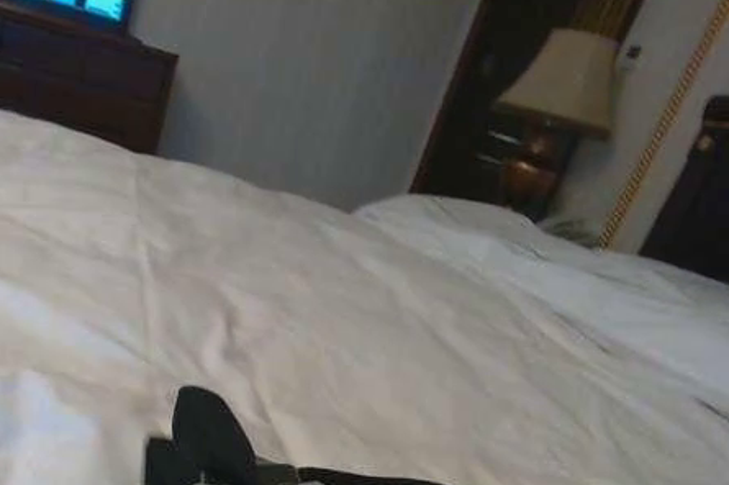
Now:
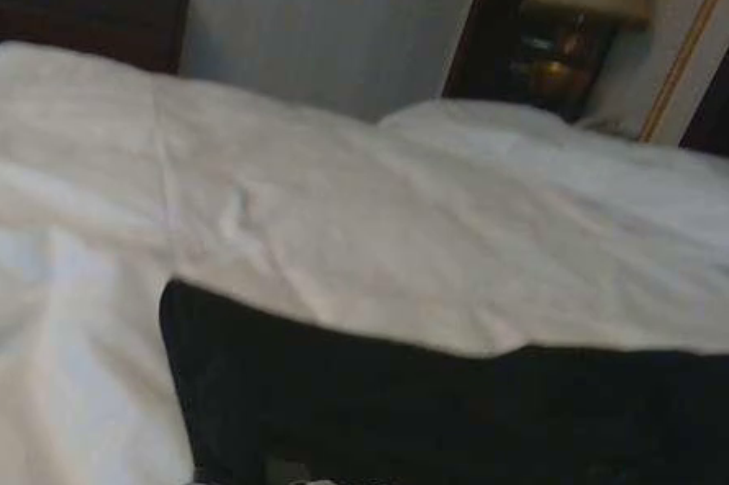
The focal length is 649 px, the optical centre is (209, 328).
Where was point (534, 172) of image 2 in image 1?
[511, 282]
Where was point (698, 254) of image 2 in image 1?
[676, 386]
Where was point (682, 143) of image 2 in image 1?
[642, 252]
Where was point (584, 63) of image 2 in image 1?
[549, 164]
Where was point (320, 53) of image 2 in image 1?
[298, 132]
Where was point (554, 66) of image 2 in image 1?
[523, 165]
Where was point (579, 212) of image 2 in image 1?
[557, 329]
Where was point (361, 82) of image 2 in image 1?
[336, 163]
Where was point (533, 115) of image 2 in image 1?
[506, 217]
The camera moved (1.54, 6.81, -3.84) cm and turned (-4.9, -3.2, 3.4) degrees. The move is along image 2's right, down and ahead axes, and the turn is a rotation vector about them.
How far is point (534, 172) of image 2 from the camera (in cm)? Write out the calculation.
In image 1: (511, 282)
Lens distortion: small
Without the rotation = (511, 282) rotated by (4.9, 3.2, -3.4) degrees = (555, 204)
Disparity in y = 204 - 172 = 32 px
Pixels from centre = 204 - 328 = -124 px
Depth = (focal length * move down - pixels from centre * move ahead) / disparity = (649 * 6.81 - (-124) * (-3.84)) / 32 = (4419.69 - 476.16) / 32 = 3943.53 / 32 = 123.2 cm
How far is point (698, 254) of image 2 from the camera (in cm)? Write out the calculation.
In image 1: (676, 386)
Lens distortion: small
Without the rotation = (676, 386) rotated by (4.9, 3.2, -3.4) degrees = (733, 302)
Disparity in y = 302 - 254 = 48 px
Pixels from centre = 302 - 328 = -26 px
Depth = (focal length * move down - pixels from centre * move ahead) / disparity = (649 * 6.81 - (-26) * (-3.84)) / 48 = (4419.69 - 99.84) / 48 = 4319.85 / 48 = 90.0 cm
